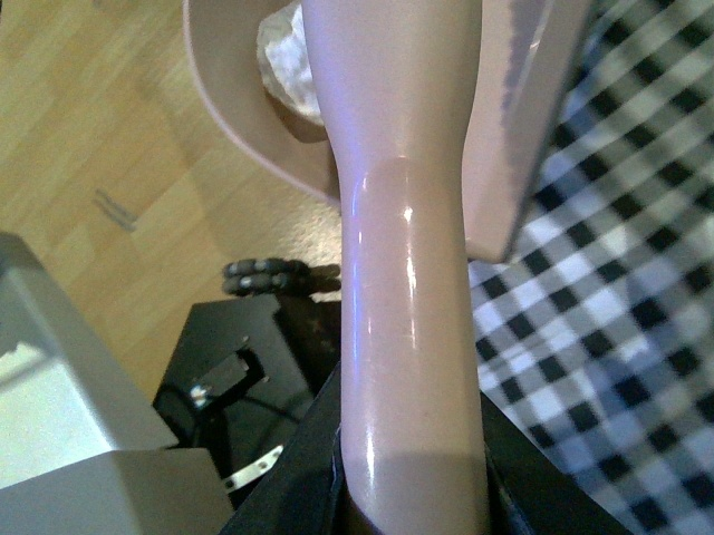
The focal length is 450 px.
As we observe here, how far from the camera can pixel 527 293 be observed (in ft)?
0.62

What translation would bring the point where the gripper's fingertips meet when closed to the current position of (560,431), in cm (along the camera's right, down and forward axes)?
(7.4, 4.2, 7.7)

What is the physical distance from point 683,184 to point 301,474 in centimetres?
18.0

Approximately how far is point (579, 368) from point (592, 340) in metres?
0.01

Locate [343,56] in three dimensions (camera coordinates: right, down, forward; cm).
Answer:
(-0.3, -4.3, 8.8)

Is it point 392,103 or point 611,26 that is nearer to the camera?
point 392,103

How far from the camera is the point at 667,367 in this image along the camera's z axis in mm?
164

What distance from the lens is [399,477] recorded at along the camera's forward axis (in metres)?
0.06

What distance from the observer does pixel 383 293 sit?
7.2cm

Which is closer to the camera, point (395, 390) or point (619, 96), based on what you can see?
point (395, 390)

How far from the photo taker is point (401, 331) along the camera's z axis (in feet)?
0.23

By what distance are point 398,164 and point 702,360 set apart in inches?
5.94

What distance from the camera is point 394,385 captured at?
0.07m

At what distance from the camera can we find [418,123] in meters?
0.08

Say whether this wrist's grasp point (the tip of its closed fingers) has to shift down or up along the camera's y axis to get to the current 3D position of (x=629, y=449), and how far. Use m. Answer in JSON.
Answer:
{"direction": "down", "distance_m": 0.045}

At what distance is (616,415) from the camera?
0.17 m

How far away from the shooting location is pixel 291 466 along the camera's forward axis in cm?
6.6

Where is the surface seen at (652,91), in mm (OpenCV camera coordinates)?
(117, -72, 174)

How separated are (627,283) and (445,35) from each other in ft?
0.44

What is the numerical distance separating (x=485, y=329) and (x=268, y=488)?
15.1 centimetres

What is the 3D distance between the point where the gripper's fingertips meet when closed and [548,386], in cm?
11.1

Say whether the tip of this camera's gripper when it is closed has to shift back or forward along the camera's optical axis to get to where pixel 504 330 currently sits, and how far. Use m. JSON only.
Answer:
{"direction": "forward", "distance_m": 0.092}

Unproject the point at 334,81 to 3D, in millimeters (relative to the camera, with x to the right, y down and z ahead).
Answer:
(-5, -38, 89)
